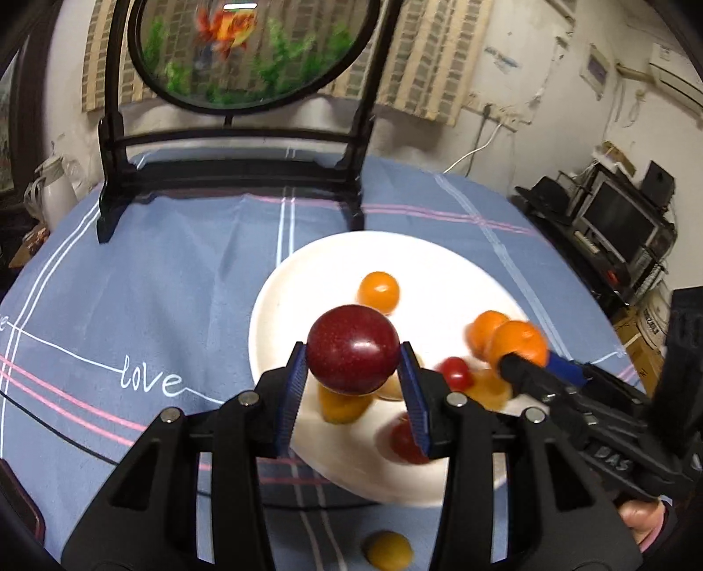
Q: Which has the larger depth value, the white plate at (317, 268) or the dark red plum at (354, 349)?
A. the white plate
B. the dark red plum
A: A.
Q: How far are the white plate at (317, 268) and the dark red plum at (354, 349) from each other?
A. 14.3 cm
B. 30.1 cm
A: A.
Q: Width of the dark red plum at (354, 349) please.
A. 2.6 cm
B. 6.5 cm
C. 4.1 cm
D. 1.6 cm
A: C.
